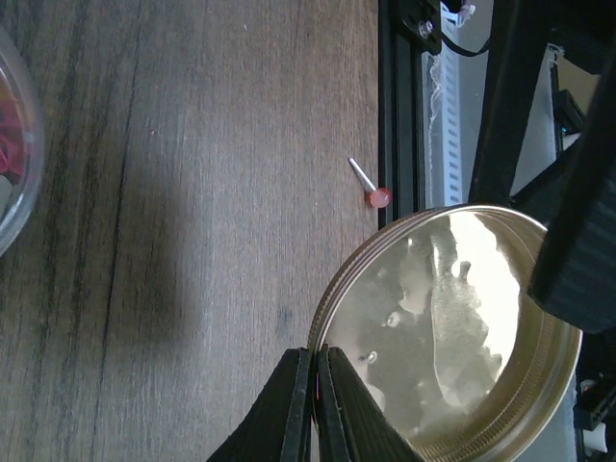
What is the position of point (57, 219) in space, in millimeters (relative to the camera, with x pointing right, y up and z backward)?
(-94, 5, -138)

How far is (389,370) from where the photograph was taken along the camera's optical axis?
0.366 ft

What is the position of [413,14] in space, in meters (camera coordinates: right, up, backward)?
(0.086, 0.187, -0.318)

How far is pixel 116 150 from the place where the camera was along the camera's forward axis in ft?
0.51

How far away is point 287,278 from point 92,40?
0.14 m

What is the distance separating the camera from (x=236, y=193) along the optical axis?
193 millimetres

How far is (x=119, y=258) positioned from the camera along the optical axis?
15.2 centimetres

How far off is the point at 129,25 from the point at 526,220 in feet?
0.57

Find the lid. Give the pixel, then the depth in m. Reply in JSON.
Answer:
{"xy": [462, 328], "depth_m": 0.118}

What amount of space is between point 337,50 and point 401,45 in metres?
0.09

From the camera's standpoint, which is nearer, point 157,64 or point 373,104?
point 157,64

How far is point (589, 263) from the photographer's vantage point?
69 millimetres

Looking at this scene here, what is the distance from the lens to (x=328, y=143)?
0.25 metres

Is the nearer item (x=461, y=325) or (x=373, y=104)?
(x=461, y=325)

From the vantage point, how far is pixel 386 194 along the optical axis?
0.27 metres

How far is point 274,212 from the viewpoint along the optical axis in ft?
0.69

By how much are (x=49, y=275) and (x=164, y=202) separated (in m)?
0.05

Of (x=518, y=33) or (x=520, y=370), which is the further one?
(x=520, y=370)
